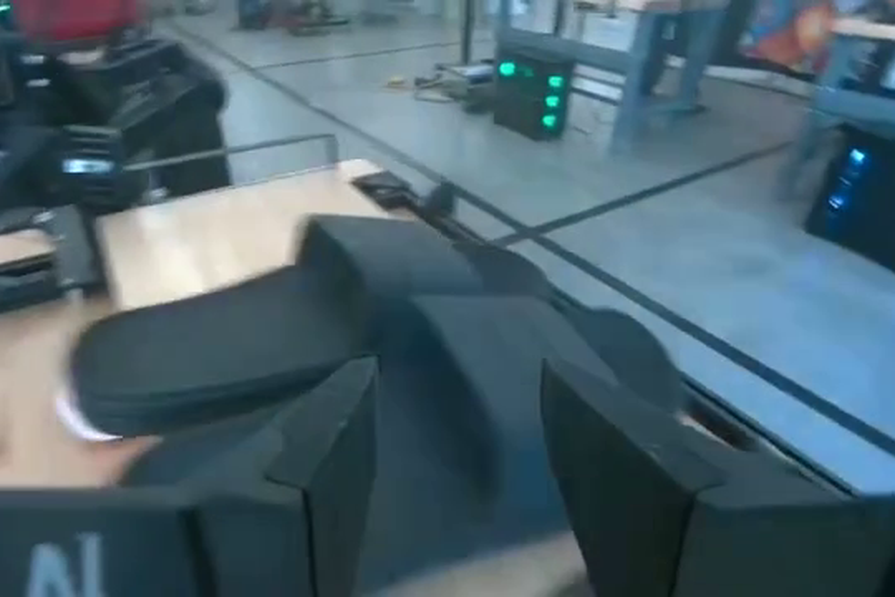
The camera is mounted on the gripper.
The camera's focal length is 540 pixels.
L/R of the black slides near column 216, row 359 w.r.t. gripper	left
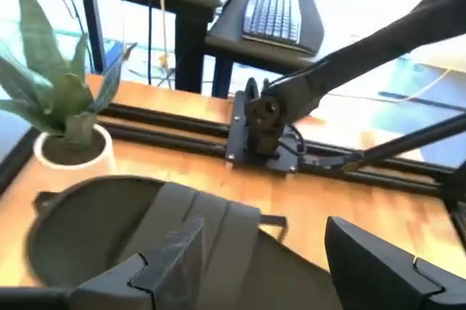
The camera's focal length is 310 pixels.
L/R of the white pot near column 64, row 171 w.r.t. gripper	left
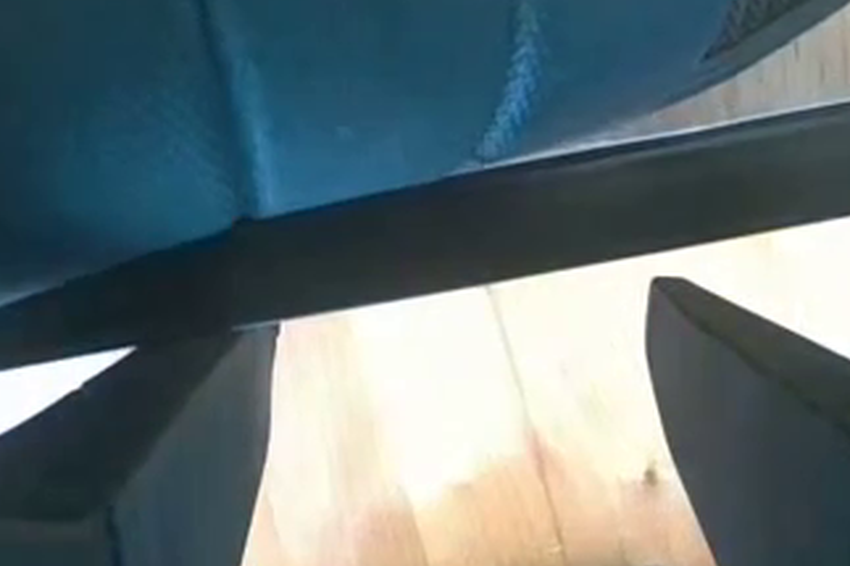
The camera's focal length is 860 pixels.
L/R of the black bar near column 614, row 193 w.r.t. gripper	right
